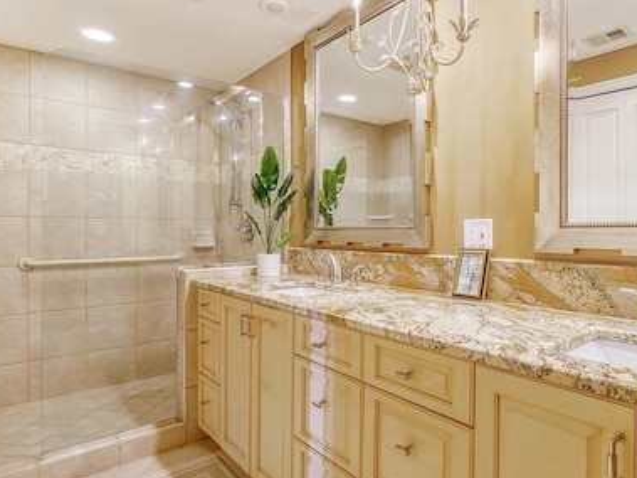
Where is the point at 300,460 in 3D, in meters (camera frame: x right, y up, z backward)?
(-0.05, -0.72, -1.47)

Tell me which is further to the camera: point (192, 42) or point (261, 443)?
point (192, 42)

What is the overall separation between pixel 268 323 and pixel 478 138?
41.3 inches

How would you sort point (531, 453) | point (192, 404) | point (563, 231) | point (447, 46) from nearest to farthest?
point (531, 453) < point (563, 231) < point (447, 46) < point (192, 404)

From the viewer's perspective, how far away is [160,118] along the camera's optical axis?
3068 millimetres

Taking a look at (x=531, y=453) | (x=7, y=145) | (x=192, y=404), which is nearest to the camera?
(x=531, y=453)

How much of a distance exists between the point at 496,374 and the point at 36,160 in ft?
10.1

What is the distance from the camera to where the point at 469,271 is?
150 cm

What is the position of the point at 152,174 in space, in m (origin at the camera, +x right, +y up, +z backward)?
(-1.09, 0.44, -3.10)

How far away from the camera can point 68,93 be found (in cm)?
296

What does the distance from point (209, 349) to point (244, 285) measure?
1.24 feet

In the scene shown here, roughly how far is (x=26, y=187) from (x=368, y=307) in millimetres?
2547

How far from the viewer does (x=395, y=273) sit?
1863 mm

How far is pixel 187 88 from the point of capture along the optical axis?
3.00 meters

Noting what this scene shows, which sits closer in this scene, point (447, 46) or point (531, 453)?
point (531, 453)

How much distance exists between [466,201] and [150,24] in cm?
198

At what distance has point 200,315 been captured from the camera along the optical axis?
2.28 meters

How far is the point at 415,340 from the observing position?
103 cm

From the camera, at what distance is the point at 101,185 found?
2962 mm

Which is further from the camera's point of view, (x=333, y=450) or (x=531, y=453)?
(x=333, y=450)

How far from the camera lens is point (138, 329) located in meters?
3.19

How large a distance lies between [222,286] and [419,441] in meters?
1.22

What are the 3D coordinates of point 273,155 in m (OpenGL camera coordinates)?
(-0.24, 0.47, -2.48)
